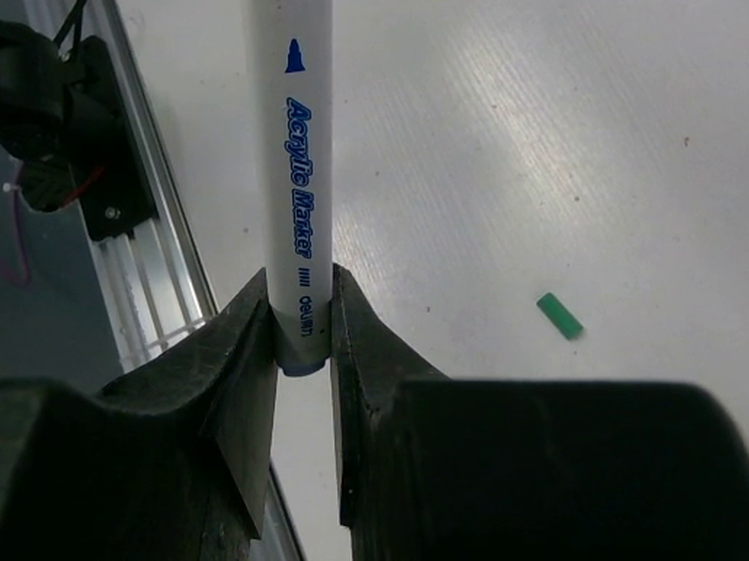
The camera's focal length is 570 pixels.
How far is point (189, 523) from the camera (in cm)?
6.3
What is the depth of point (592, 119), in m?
0.39
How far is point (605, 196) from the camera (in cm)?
38.1
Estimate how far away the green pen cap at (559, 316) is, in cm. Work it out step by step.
True size ≈ 3.5 cm
Edge pixels: (542, 297), (579, 338)
Size in pixels = sqrt((579 - 542)^2 + (338 - 297)^2) = 55 px
Depth = focal length * true size / size in pixels = 570 * 3.5 / 55 = 36.3 cm
